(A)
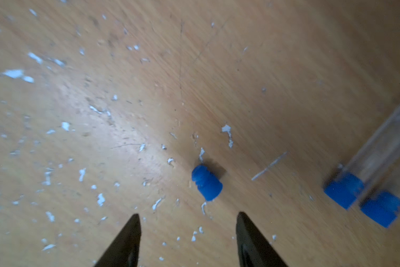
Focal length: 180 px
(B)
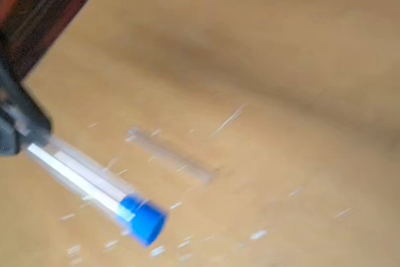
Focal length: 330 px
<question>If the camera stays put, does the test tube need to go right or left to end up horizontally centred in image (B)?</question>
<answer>right</answer>
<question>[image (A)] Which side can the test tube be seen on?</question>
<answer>right</answer>
